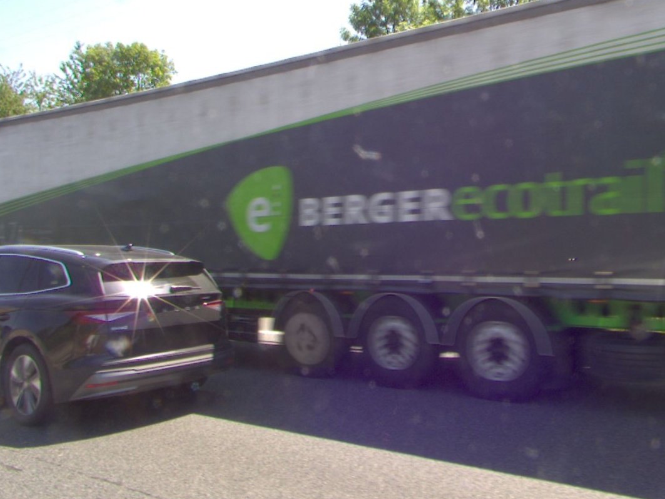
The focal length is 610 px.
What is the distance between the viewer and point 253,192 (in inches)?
329

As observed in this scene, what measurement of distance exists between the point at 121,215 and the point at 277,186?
10.9ft

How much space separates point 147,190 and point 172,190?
0.64m

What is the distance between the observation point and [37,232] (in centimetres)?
1175

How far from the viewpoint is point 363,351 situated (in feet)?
24.1

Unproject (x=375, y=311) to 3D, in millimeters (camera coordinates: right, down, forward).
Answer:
(535, 719, 7448)

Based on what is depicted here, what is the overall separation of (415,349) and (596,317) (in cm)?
204

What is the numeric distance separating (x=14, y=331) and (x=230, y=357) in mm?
1902

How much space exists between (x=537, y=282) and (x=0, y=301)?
5156 mm

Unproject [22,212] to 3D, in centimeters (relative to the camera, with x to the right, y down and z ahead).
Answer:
(-557, -65, 1222)

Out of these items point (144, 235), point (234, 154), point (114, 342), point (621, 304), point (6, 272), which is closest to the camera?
point (621, 304)

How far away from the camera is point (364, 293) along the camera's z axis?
7.56 m

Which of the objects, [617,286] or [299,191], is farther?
[299,191]

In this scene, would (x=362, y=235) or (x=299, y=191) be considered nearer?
(x=362, y=235)

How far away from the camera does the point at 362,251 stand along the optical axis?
7193mm

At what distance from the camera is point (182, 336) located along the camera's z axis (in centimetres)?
606

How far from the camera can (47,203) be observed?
1162 centimetres

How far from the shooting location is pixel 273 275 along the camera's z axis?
810 cm

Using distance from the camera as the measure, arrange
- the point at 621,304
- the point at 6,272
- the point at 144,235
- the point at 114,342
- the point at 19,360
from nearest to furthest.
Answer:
the point at 621,304 < the point at 114,342 < the point at 19,360 < the point at 6,272 < the point at 144,235

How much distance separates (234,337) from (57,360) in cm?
162

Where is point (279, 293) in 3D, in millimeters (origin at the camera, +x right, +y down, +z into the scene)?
(-726, 619, 9099)

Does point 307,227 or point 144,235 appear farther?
point 144,235

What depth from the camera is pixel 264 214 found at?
27.0 ft
